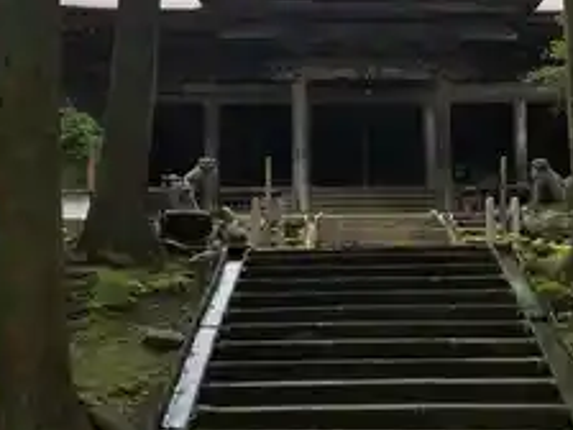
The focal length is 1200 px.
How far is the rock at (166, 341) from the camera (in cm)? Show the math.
Endpoints: (141, 338), (186, 338)
Real size ~ 33.4 cm
Apparent size = 186 - 141 = 45 px
Distance from the camera = focal length * real size / apparent size = 1200 * 33.4 / 45 = 890.7 cm
